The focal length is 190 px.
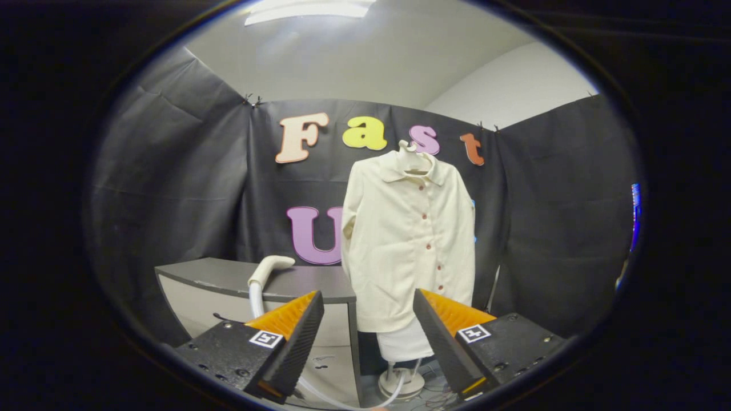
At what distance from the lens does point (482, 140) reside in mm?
1105

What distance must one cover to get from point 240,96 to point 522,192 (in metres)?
1.873

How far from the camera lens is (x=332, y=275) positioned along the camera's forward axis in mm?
476

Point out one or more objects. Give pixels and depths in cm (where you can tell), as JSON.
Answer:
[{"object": "grey cabinet", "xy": [228, 279], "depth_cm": 30.6}, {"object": "cream button-up shirt", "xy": [408, 240], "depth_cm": 50.3}, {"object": "hanger", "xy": [412, 155]}]

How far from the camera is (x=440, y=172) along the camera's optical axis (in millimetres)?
577

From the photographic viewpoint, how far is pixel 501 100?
1050 millimetres

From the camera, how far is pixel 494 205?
993 millimetres

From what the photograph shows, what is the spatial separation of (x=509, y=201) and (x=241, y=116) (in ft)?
5.801

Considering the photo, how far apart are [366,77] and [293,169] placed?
1761 mm

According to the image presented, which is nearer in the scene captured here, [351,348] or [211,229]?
[351,348]

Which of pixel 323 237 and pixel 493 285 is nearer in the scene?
pixel 323 237

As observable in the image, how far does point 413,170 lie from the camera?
56.3cm

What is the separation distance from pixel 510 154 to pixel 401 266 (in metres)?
1.267

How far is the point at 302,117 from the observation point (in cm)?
82.5

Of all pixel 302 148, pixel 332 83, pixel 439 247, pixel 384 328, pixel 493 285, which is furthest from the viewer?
pixel 332 83

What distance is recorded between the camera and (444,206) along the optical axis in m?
0.563

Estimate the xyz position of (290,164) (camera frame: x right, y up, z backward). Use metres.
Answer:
(-0.376, 0.260, -0.796)

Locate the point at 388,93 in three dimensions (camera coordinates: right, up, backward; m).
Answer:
(0.230, 1.745, -1.909)
